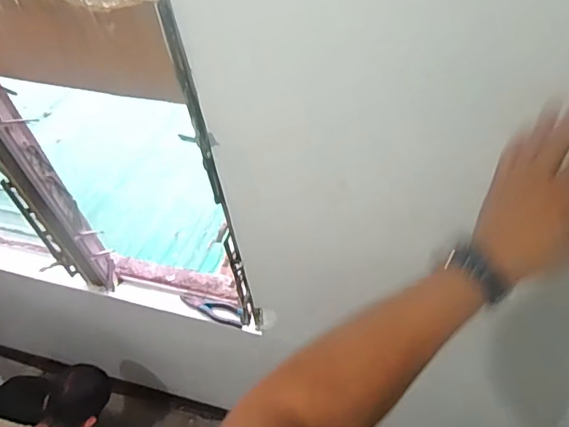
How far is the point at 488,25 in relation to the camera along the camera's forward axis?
0.52m

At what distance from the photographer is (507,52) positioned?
526 millimetres

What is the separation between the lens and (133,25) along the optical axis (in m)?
0.71

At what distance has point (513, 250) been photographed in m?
0.42

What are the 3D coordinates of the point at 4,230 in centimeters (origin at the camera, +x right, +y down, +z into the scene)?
(-85.0, 5.2, 150.4)

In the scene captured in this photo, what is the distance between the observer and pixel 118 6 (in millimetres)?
689

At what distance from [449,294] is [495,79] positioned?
0.28 meters

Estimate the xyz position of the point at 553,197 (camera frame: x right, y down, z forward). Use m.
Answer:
(0.239, -0.015, 0.420)

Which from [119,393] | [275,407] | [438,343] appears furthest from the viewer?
[119,393]

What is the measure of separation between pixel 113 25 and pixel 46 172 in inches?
19.92

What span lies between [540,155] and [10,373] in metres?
2.36

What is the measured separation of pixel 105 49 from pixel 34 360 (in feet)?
6.41

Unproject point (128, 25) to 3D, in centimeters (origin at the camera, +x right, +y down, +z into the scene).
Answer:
(-22.5, -27.1, 70.8)

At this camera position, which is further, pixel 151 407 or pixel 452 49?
pixel 151 407

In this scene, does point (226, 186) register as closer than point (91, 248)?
Yes

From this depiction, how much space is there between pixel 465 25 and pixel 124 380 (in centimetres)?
195.3

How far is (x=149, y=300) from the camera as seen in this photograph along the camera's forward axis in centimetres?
137.9

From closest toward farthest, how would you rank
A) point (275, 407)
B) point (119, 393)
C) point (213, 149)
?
point (275, 407), point (213, 149), point (119, 393)

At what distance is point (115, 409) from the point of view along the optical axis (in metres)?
2.10

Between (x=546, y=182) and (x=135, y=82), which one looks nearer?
(x=546, y=182)

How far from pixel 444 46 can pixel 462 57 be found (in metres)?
0.03

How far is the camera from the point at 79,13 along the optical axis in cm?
70.4

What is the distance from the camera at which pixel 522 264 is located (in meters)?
0.42
